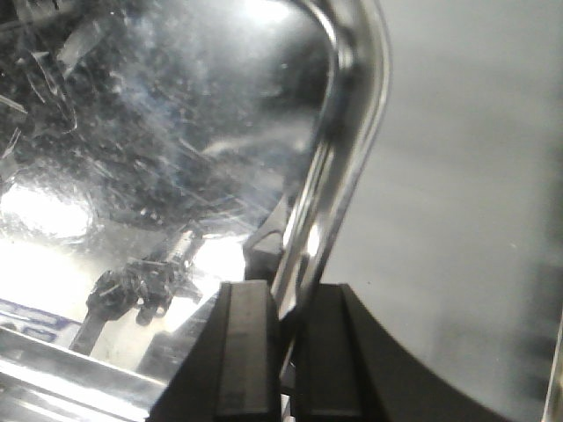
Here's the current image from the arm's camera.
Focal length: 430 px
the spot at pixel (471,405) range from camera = 0.06 m
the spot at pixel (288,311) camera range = 0.11 m
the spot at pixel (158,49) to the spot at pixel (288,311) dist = 0.09 m
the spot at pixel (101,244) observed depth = 0.16 m
